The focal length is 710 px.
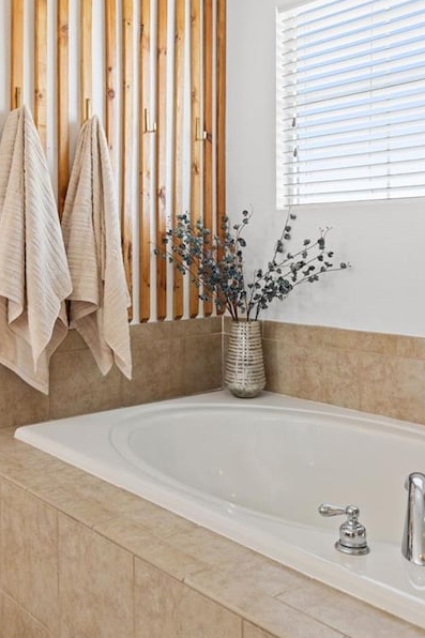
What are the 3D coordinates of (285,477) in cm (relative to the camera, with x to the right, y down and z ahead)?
(24, 52, 238)

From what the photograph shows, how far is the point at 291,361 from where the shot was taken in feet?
8.95

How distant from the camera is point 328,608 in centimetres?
122

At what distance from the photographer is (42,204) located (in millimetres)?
2215

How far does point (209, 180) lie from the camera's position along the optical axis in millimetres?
2942

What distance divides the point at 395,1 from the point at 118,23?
1001mm

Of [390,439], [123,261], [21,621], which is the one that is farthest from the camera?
[123,261]

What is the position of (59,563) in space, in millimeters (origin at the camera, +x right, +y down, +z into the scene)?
(-349, 554, 1642)

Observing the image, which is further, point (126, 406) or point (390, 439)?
point (126, 406)

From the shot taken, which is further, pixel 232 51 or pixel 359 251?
pixel 232 51

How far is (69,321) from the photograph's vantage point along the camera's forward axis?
2.43 m

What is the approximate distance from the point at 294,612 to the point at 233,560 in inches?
8.4

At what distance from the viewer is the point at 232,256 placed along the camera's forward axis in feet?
9.59

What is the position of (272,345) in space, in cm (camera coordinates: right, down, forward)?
(23, 10, 280)

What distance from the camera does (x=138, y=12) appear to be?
263 cm

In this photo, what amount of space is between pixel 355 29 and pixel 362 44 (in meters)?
0.07

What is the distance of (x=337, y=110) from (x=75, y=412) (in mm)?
1433

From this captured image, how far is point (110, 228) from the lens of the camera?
7.86 ft

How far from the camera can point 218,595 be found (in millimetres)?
1250

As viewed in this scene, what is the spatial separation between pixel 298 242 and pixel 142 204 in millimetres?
613

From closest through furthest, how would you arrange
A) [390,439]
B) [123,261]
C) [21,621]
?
[21,621]
[390,439]
[123,261]

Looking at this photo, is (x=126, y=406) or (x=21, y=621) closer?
(x=21, y=621)

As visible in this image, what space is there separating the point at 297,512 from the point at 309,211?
1074 mm
